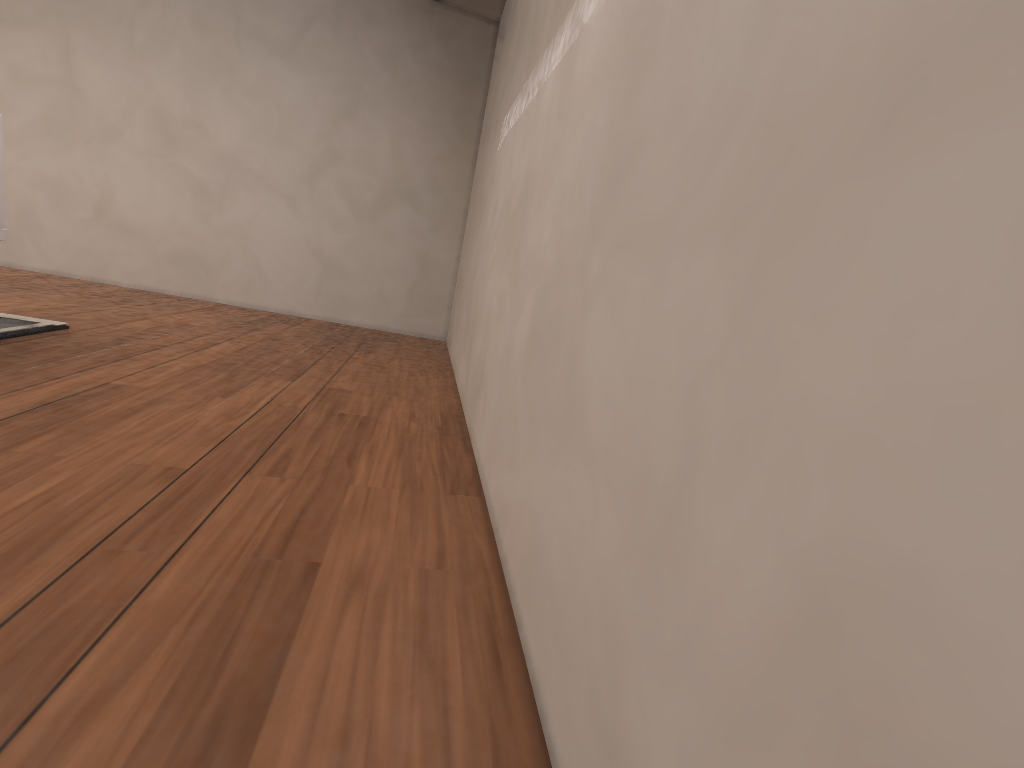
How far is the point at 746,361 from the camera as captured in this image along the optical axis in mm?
391

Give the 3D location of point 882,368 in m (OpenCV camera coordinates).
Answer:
(0.225, -0.009, 0.277)

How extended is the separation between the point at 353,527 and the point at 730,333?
1003 mm

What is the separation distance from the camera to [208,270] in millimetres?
3944

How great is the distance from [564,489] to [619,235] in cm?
41.6

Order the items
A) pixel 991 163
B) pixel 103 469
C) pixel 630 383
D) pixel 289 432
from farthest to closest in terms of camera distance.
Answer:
1. pixel 289 432
2. pixel 103 469
3. pixel 630 383
4. pixel 991 163

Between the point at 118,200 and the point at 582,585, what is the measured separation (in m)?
4.843

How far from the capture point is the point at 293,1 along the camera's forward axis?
359.7 cm

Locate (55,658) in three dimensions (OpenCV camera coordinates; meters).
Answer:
(-0.661, 0.398, 0.661)

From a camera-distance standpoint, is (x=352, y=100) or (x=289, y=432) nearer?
(x=289, y=432)

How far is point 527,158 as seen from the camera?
5.192 ft

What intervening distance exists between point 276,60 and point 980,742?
4907 mm

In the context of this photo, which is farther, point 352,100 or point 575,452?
point 352,100

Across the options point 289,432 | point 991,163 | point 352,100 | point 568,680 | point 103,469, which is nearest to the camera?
point 991,163

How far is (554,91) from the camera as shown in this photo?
4.318 ft

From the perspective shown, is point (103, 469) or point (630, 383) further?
point (103, 469)

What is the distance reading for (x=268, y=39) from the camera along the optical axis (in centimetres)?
362.8

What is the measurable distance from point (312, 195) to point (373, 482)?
3474 millimetres

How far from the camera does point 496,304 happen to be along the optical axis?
176.4cm

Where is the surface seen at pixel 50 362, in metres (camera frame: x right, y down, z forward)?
(-1.830, -0.085, 1.809)

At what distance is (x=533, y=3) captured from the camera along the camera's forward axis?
2026 mm

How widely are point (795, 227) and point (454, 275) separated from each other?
412.8cm

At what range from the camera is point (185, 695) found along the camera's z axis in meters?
0.646
